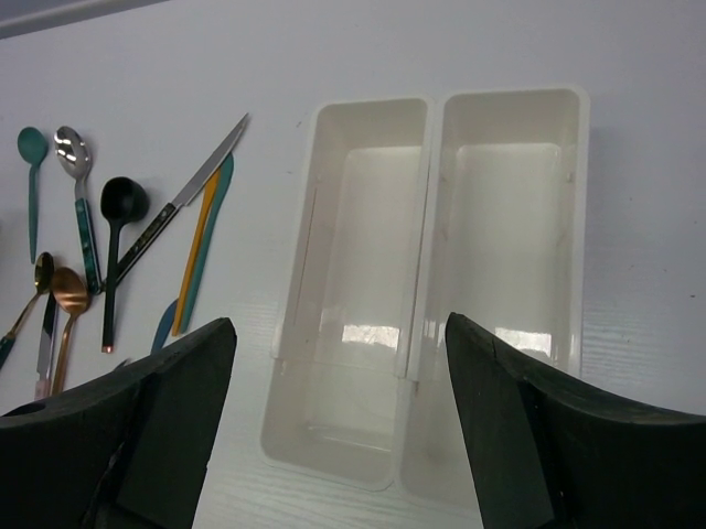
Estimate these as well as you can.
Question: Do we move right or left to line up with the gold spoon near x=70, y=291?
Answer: left

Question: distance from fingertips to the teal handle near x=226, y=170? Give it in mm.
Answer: 326

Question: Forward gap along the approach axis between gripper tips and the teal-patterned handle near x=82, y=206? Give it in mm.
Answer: 275

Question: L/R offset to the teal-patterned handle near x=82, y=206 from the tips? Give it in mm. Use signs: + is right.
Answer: -292

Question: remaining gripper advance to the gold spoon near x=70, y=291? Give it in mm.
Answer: 183

